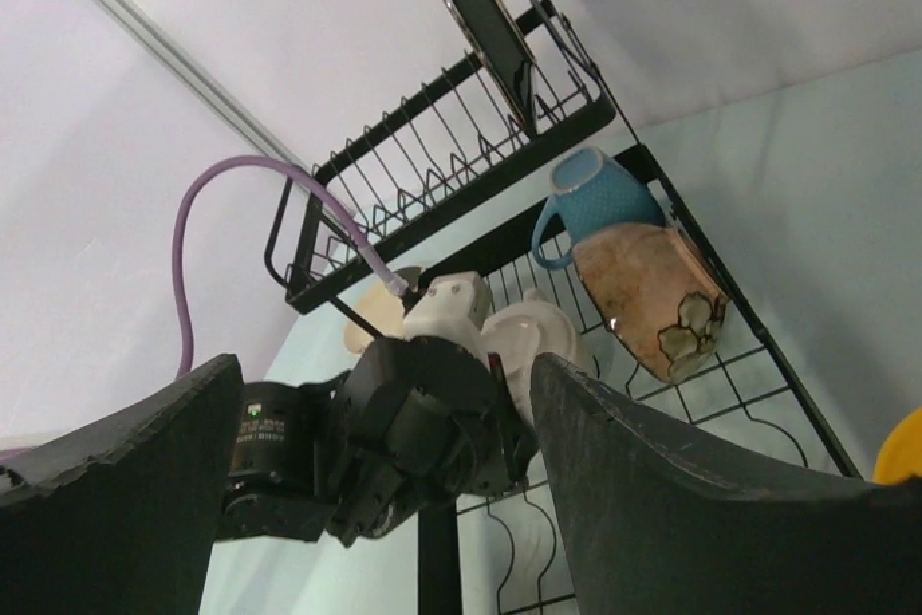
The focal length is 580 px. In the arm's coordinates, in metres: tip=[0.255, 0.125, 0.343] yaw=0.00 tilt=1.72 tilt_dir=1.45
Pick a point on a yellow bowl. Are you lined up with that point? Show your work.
Yellow bowl: pixel (915, 448)
Where the gripper would land, going straight down: below the picture
Offset right in the picture: about 0.113 m
Offset up in the picture: about 0.064 m
Picture right, in the arm's axes = (cos(yaw), sin(yaw)) = (cos(0.00), sin(0.00)) = (1.000, 0.000)
Picture up, in the arm's axes = (-sin(yaw), cos(yaw)) = (0.000, 1.000)
Move = offset right * picture right + offset up * picture up = 0.113 * (1.000, 0.000) + 0.064 * (0.000, 1.000) = (0.113, 0.064) m
Goal = tip + move = (0.255, 0.125) + (0.113, 0.064) = (0.368, 0.189) m
Length of the move = sqrt(0.113^2 + 0.064^2) = 0.130 m
Lined up (within 0.02 m)? 0.130 >= 0.02, so no
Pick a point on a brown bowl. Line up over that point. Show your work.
Brown bowl: pixel (660, 299)
Where the gripper would land, going straight down: below the picture
Offset right in the picture: about 0.047 m
Offset up in the picture: about 0.190 m
Picture right, in the arm's axes = (cos(yaw), sin(yaw)) = (cos(0.00), sin(0.00)) = (1.000, 0.000)
Picture up, in the arm's axes = (-sin(yaw), cos(yaw)) = (0.000, 1.000)
Move = offset right * picture right + offset up * picture up = 0.047 * (1.000, 0.000) + 0.190 * (0.000, 1.000) = (0.047, 0.190) m
Goal = tip + move = (0.255, 0.125) + (0.047, 0.190) = (0.302, 0.315) m
Length of the move = sqrt(0.047^2 + 0.190^2) = 0.196 m
Lined up before moving (within 0.02 m)? 0.196 >= 0.02, so no
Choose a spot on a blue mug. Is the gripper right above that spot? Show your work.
Blue mug: pixel (601, 198)
Where the gripper would land, going straight down: below the picture
Offset right in the picture: about 0.045 m
Offset up in the picture: about 0.323 m
Picture right, in the arm's axes = (cos(yaw), sin(yaw)) = (cos(0.00), sin(0.00)) = (1.000, 0.000)
Picture up, in the arm's axes = (-sin(yaw), cos(yaw)) = (0.000, 1.000)
Move = offset right * picture right + offset up * picture up = 0.045 * (1.000, 0.000) + 0.323 * (0.000, 1.000) = (0.045, 0.323) m
Goal = tip + move = (0.255, 0.125) + (0.045, 0.323) = (0.300, 0.448) m
Length of the move = sqrt(0.045^2 + 0.323^2) = 0.326 m
Lined up (within 0.02 m)? 0.326 >= 0.02, so no
